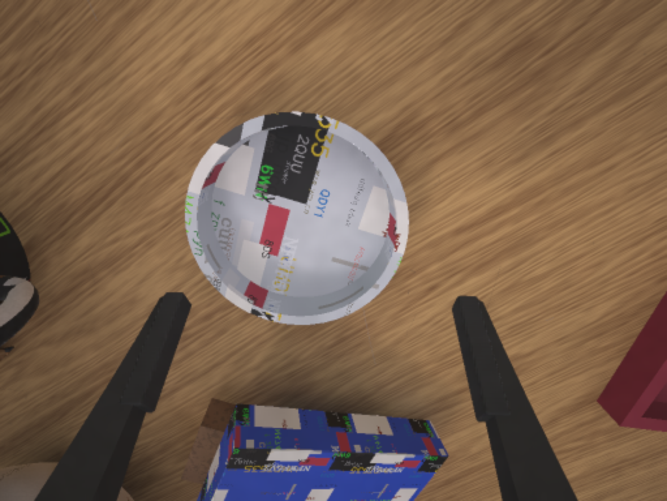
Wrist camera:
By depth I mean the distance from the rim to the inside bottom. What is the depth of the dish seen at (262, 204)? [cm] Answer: roughly 1.5 cm
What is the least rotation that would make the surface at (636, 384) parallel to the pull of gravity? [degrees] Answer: roughly 0°
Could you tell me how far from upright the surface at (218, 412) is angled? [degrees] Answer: roughly 0°
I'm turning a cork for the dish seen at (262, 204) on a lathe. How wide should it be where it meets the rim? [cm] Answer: roughly 7.6 cm
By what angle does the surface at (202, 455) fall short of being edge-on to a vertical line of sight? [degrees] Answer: roughly 90°
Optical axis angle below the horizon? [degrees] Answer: roughly 67°
